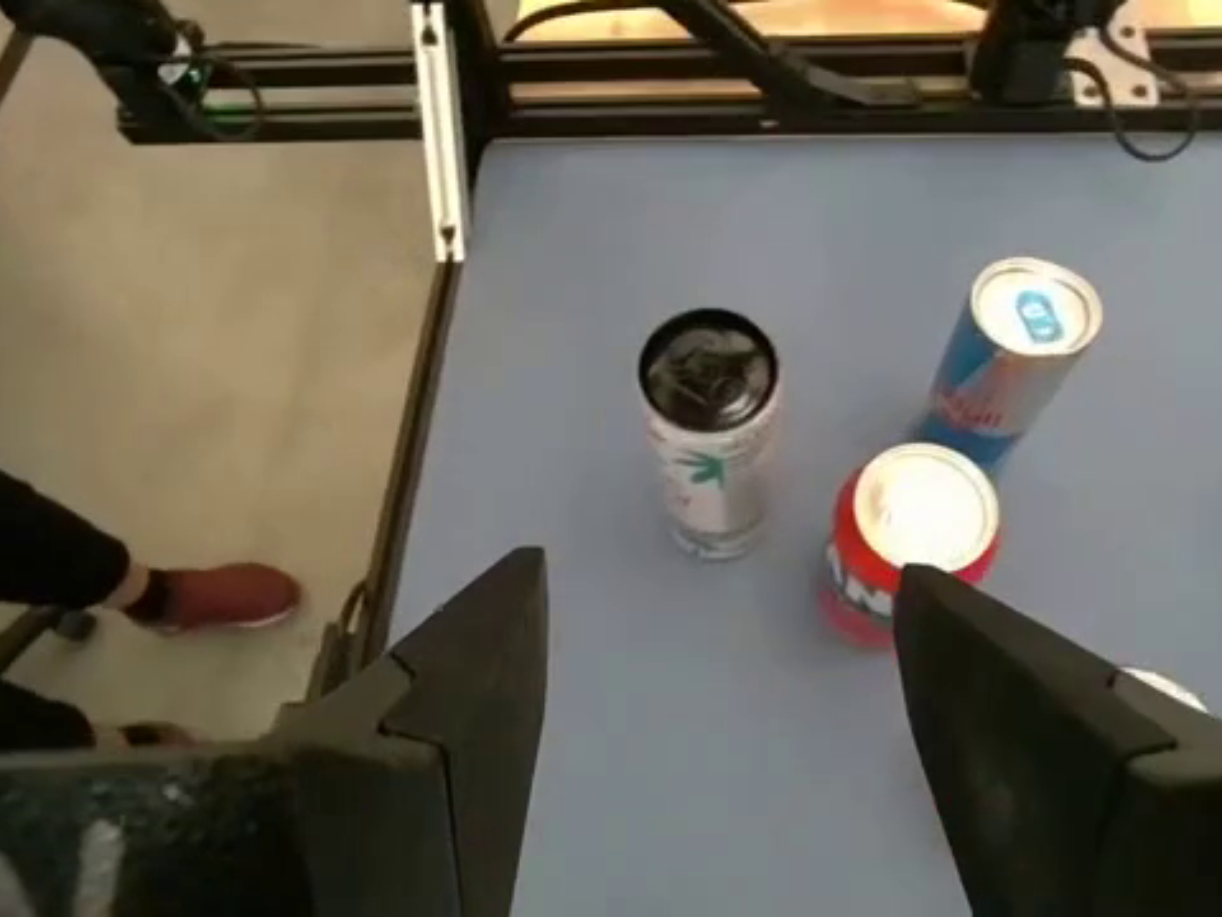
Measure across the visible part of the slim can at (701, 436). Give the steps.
Physical span ≈ 4.8 cm
Edges: (654, 446), (774, 422)
Apparent span = √((774 − 654)² + (446 − 422)²) = 122 px
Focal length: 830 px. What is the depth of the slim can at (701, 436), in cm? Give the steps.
Distance from the camera = focal length × physical span / apparent span = 830 × 4.8 / 122 = 32.7 cm
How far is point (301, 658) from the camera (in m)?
1.329
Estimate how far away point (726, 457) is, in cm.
32.5
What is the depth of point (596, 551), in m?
0.458
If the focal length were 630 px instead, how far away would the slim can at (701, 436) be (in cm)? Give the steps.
Distance from the camera = focal length × physical span / apparent span = 630 × 4.8 / 122 = 24.8 cm
